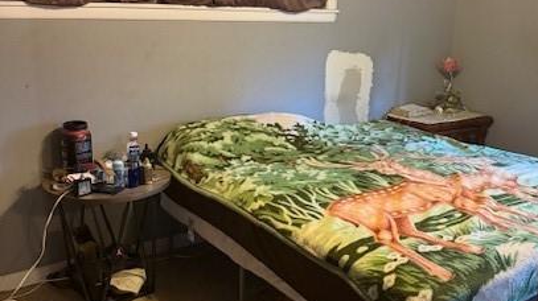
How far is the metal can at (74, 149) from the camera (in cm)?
287.3
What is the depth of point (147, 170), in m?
2.936
